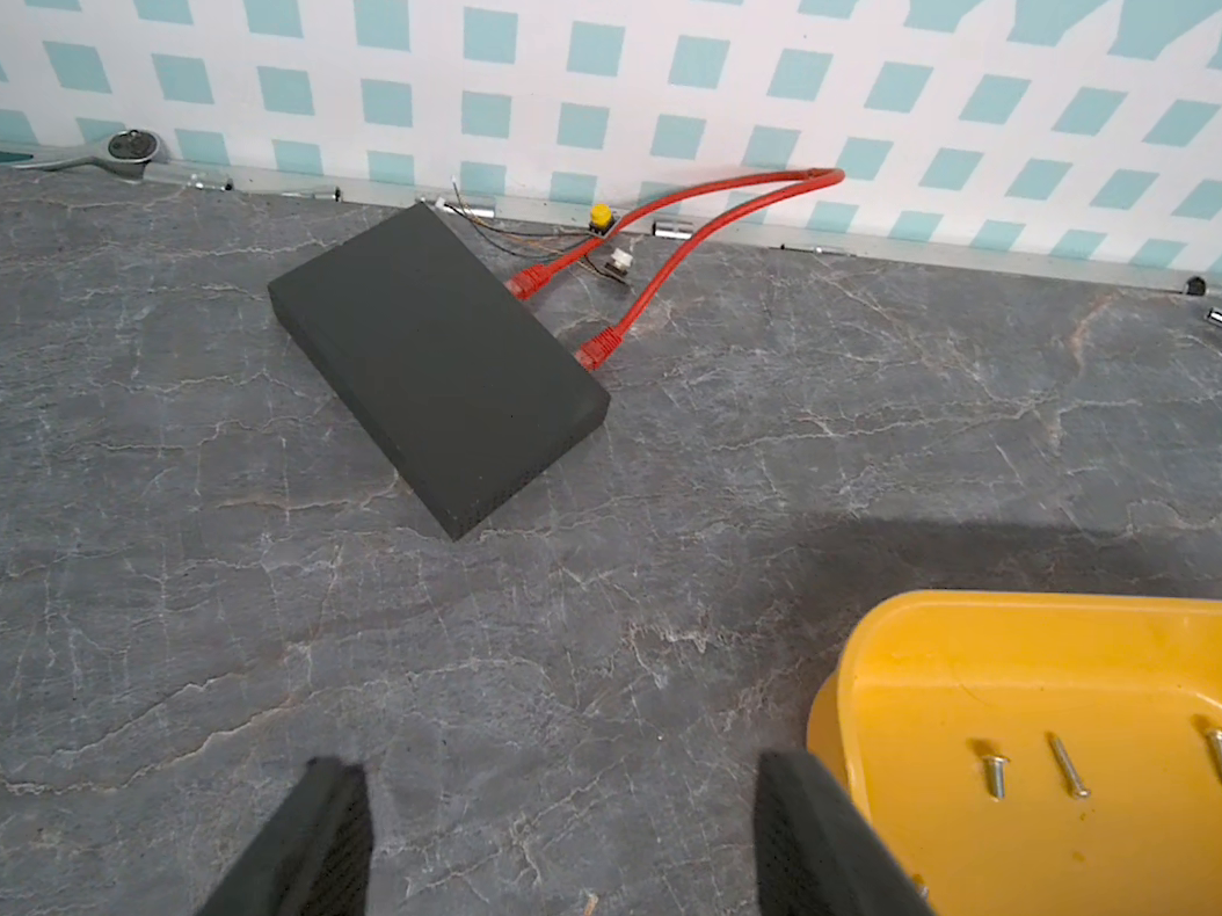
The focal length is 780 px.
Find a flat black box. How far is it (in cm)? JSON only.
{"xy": [437, 364], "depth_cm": 38.5}
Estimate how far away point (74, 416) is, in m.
0.376
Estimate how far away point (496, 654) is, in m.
0.339
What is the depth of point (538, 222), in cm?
49.6
